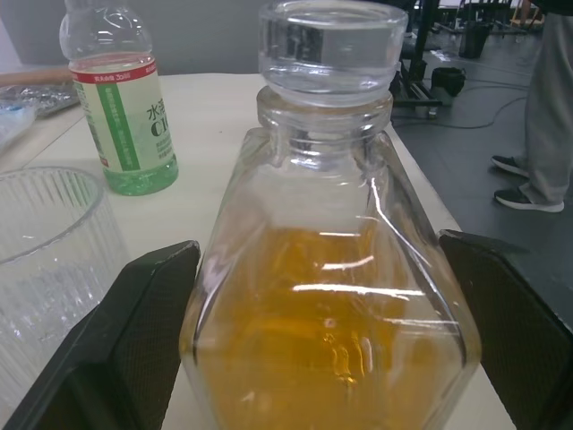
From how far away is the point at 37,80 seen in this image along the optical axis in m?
0.495

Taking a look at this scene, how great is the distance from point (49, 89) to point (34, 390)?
52.8cm

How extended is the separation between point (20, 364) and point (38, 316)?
0.068 feet

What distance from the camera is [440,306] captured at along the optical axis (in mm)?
72

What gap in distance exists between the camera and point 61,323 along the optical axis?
4.77 inches

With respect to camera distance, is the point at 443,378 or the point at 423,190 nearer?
the point at 443,378

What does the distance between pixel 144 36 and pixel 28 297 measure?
22.5 cm

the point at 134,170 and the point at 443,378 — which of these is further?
the point at 134,170

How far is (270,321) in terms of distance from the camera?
0.249ft

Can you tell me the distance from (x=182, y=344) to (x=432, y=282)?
0.054m

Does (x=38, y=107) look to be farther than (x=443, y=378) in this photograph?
Yes

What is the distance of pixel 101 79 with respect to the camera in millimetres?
249

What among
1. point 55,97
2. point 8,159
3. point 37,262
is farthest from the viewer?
point 55,97

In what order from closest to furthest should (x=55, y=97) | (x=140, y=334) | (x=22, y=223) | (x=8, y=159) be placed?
(x=140, y=334)
(x=22, y=223)
(x=8, y=159)
(x=55, y=97)

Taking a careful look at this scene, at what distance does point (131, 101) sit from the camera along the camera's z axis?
0.262 metres

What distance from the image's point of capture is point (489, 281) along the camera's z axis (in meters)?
0.073

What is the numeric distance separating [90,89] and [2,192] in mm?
138

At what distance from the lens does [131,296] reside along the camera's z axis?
64mm

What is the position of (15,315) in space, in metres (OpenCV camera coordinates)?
(-0.085, 0.032, 0.109)

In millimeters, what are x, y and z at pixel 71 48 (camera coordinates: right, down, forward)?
(-150, -116, 242)

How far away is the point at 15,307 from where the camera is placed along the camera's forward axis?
0.108 metres

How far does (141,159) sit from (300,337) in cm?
25.3

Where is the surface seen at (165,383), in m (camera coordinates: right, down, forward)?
(-0.025, 0.034, 0.071)
